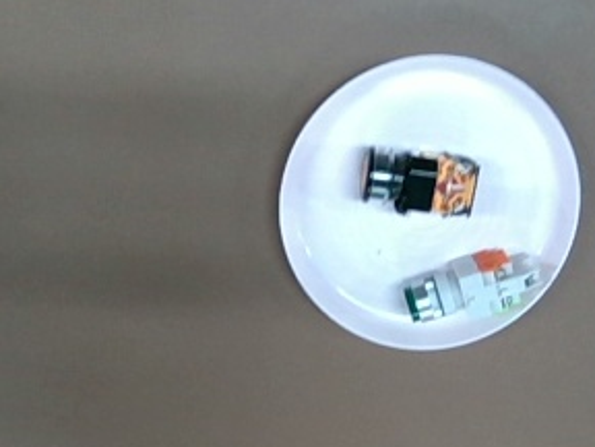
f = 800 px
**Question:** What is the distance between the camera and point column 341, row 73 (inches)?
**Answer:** It's about 19.5 inches away.

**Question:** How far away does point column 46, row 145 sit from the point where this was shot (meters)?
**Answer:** Roughly 0.513 meters from the viewpoint.

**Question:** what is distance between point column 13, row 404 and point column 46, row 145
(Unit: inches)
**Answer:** 7.4 inches

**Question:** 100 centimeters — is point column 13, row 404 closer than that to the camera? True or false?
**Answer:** true

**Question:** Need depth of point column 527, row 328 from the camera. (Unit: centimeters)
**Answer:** It's about 53.1 centimeters away.

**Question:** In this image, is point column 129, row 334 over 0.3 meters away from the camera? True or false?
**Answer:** true

